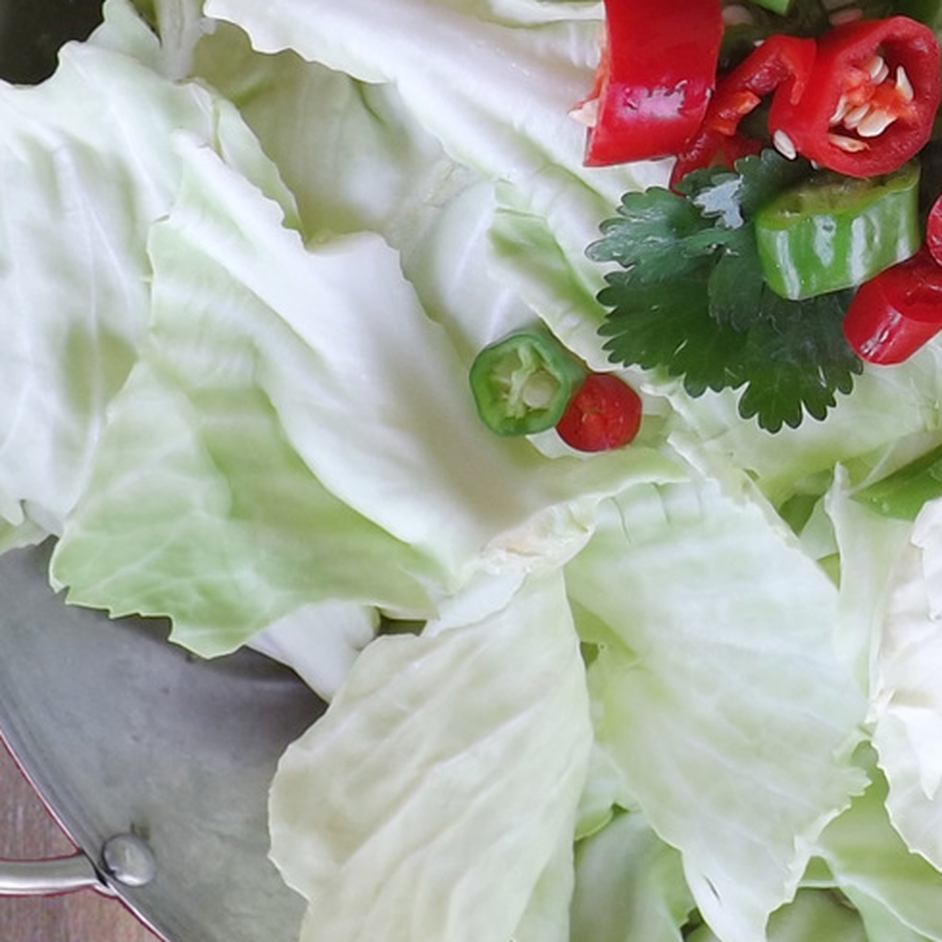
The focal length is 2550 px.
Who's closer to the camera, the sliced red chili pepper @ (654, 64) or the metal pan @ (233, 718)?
The sliced red chili pepper
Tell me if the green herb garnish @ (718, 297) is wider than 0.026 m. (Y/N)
Y
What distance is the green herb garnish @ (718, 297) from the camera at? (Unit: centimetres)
33.8 cm
